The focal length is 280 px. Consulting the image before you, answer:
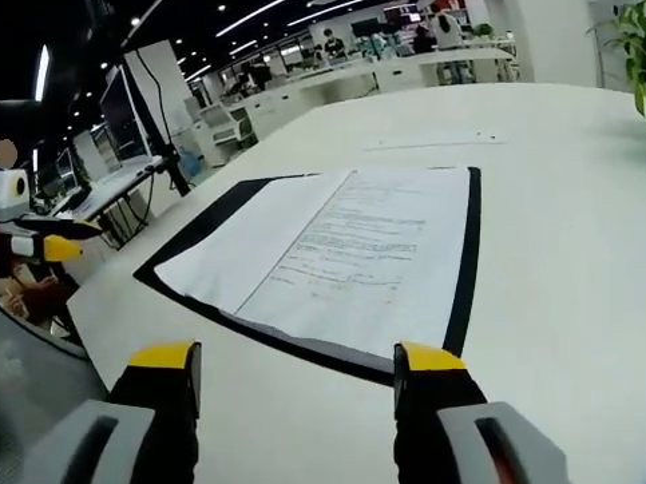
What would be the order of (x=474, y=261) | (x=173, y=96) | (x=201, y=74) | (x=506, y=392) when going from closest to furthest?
(x=506, y=392) → (x=474, y=261) → (x=173, y=96) → (x=201, y=74)

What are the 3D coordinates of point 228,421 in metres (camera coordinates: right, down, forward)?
(-0.068, 0.140, 0.176)

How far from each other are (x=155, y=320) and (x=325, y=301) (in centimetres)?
22.0

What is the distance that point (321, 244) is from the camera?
0.310 m

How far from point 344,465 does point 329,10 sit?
6.646 meters

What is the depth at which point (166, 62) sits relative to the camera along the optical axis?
357.3 centimetres

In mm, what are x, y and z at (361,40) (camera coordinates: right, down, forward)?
(864, -3840, 4422)

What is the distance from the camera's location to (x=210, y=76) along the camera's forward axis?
15.047 ft

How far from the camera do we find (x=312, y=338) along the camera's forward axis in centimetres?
20.8

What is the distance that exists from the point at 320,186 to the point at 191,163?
3.868 meters

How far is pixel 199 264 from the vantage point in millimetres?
357

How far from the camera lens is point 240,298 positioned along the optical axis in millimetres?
274

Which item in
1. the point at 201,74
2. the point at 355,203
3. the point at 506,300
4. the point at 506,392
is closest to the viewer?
the point at 506,392

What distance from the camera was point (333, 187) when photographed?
420mm

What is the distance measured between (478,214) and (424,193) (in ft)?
0.250

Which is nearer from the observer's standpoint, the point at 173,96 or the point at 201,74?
the point at 173,96

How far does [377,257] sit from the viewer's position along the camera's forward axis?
26.6 centimetres

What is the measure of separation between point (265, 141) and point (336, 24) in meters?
5.599

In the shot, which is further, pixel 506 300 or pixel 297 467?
pixel 506 300

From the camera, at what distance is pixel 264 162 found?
0.676 metres

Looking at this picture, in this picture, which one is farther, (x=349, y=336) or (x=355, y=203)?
(x=355, y=203)

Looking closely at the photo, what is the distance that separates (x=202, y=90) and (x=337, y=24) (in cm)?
312.4

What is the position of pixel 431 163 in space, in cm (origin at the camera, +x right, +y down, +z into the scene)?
(17.1, -11.9, 40.7)
